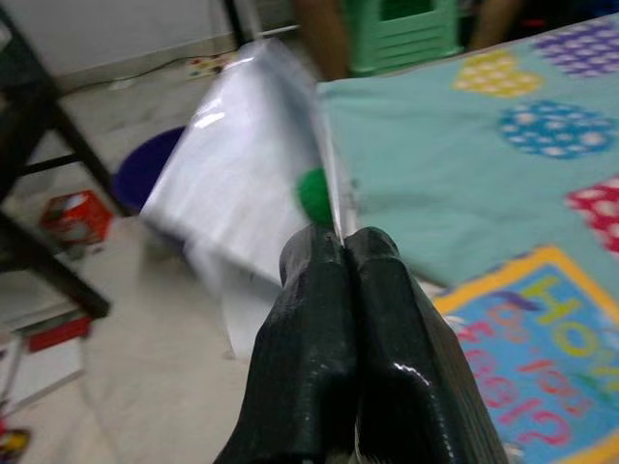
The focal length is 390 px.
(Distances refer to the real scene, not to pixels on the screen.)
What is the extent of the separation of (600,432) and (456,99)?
469mm

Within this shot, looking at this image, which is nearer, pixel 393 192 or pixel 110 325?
pixel 393 192

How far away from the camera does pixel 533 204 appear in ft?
1.438

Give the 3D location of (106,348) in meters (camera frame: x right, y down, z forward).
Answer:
(-0.470, 0.283, 0.909)

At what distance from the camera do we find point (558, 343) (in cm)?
33.3

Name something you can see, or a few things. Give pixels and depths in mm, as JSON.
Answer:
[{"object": "thin plastic bag", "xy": [243, 183], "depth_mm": 122}]

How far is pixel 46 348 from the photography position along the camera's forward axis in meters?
0.916

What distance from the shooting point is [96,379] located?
2.844 ft

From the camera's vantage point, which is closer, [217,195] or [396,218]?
[217,195]

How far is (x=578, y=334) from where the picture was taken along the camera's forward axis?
335mm

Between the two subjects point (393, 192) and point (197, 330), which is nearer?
point (393, 192)

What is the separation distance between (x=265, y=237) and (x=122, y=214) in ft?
4.047

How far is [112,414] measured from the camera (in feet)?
2.689

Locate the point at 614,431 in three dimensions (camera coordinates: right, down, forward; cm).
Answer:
(22.6, 15.1, 28.9)

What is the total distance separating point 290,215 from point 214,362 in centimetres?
81.8

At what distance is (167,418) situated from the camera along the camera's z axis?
799 millimetres

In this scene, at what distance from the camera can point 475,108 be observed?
22.69 inches

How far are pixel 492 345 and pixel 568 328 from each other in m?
0.069
